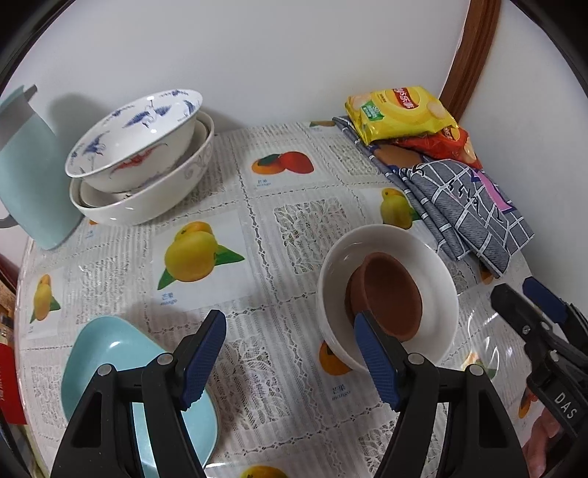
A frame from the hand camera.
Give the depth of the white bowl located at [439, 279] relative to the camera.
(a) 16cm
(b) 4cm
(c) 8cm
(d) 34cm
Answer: (a) 16cm
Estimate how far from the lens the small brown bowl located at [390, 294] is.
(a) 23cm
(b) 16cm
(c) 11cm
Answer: (b) 16cm
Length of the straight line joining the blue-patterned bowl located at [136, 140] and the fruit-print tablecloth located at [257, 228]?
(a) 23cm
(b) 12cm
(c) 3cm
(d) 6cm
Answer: (a) 23cm
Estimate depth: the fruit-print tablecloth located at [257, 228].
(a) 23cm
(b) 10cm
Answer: (a) 23cm
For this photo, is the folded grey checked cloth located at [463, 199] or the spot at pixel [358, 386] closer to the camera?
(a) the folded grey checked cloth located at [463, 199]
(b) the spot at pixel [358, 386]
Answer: (b) the spot at pixel [358, 386]
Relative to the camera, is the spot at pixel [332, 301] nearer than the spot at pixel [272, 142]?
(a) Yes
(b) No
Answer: (a) Yes
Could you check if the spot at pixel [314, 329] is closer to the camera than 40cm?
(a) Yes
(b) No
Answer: (a) Yes
